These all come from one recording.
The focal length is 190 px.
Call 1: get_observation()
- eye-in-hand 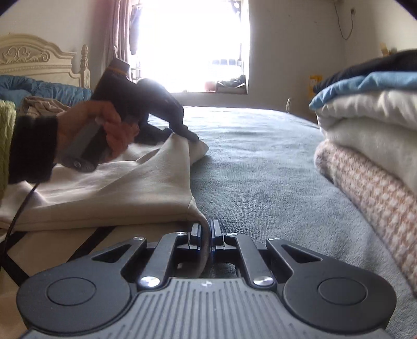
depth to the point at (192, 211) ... 142 millimetres
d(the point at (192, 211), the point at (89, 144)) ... 142 millimetres
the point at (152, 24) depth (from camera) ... 1920 millimetres
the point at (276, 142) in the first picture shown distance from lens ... 455 millimetres
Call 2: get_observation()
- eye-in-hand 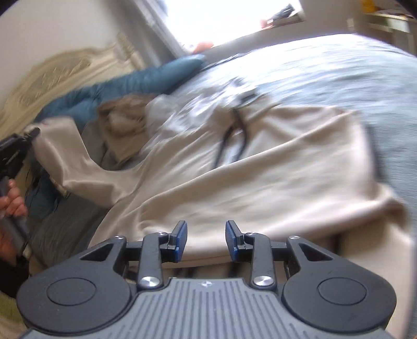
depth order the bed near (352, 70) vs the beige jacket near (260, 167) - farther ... the bed
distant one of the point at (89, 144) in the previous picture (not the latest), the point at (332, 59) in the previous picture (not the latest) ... the point at (332, 59) in the previous picture (not the latest)
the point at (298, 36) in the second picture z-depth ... 1428 millimetres
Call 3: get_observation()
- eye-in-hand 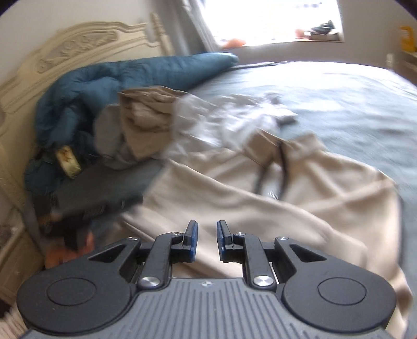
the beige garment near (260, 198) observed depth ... 315 millimetres
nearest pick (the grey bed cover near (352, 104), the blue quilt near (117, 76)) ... the grey bed cover
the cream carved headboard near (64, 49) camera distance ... 822 millimetres
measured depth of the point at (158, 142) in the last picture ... 587 millimetres
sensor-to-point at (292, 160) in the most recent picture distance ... 344 millimetres
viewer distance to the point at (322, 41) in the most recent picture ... 1340 millimetres
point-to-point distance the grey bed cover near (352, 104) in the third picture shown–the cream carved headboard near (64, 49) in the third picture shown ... 1604 millimetres
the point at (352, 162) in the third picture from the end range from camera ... 198 millimetres
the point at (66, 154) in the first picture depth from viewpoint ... 171 millimetres
